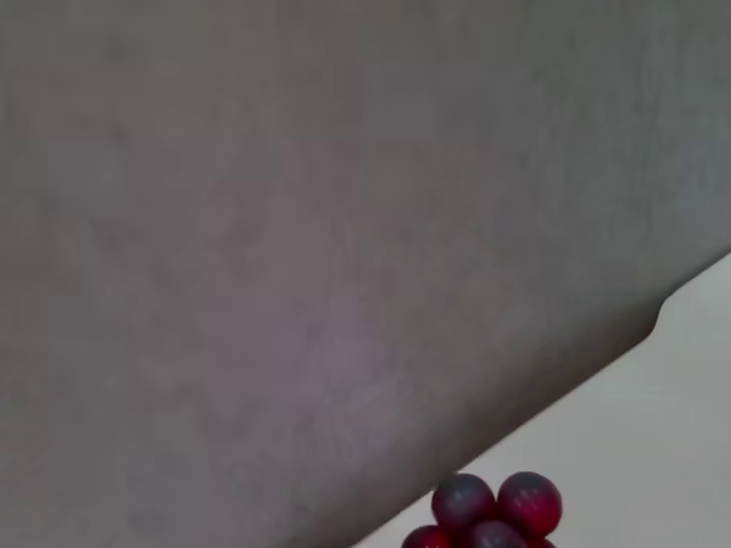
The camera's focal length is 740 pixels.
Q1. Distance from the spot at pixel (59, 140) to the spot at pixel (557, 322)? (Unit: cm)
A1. 41.9 centimetres

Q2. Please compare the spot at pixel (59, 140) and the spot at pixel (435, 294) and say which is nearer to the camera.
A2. The spot at pixel (59, 140)

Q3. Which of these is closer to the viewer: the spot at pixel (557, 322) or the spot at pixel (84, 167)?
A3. The spot at pixel (84, 167)

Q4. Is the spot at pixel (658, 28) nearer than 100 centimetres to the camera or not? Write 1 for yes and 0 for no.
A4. 1

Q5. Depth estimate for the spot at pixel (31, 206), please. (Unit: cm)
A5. 39.7 centimetres

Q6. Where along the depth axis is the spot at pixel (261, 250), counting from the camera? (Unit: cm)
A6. 47.0 centimetres

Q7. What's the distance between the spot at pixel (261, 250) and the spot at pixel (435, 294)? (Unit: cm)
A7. 14.9 centimetres

